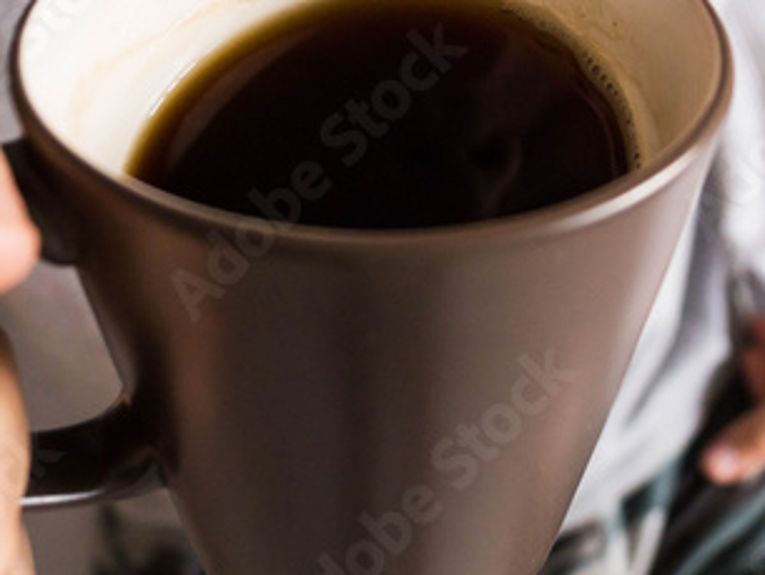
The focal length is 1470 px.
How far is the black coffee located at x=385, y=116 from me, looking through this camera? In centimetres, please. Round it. It's roughly 24 cm from the lens.
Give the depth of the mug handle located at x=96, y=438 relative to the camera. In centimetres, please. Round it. 22 cm or so.
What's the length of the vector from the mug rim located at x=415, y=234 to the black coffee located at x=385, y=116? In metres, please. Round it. Straight line: 0.06 m.
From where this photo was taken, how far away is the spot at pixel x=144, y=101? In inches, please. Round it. Its depth is about 10 in.
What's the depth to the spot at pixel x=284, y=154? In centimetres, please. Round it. Looks like 23 cm.
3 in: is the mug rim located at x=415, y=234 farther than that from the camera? yes
